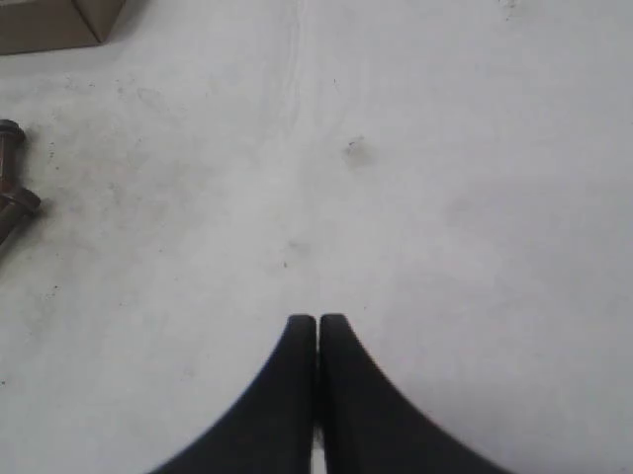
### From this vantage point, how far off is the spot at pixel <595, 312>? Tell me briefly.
The spot at pixel <595, 312> has a depth from the camera of 0.187 metres.

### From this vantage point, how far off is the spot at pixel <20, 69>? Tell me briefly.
The spot at pixel <20, 69> has a depth from the camera of 0.344 metres.

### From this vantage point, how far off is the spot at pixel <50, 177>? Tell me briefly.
The spot at pixel <50, 177> has a depth from the camera of 0.276 metres.

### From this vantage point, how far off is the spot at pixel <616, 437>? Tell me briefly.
The spot at pixel <616, 437> has a depth from the camera of 0.162 metres.

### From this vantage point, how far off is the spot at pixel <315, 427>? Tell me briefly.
The spot at pixel <315, 427> has a depth from the camera of 0.104 metres.

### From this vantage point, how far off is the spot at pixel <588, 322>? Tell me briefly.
The spot at pixel <588, 322> has a depth from the camera of 0.185 metres.

